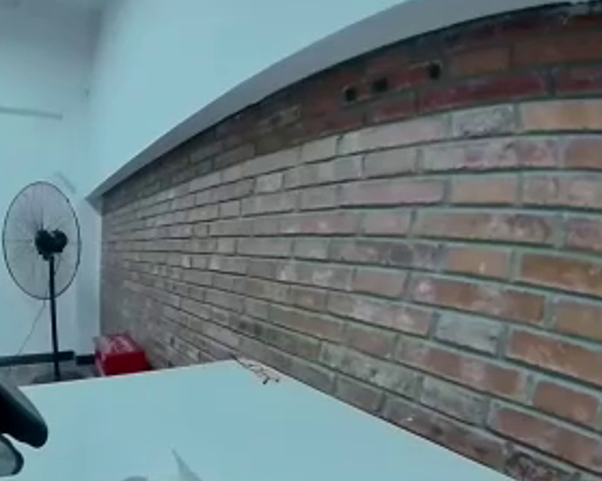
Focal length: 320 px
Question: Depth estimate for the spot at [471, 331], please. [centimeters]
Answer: ~53.5 centimeters.

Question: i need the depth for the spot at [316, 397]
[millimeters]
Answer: ~573 millimeters.

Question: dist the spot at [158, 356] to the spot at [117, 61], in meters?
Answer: ~1.768 meters.

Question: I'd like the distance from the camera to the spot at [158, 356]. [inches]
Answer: ~55.1 inches.

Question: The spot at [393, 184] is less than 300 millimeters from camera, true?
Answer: Nope.

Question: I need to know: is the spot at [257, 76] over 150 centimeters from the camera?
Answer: Nope.

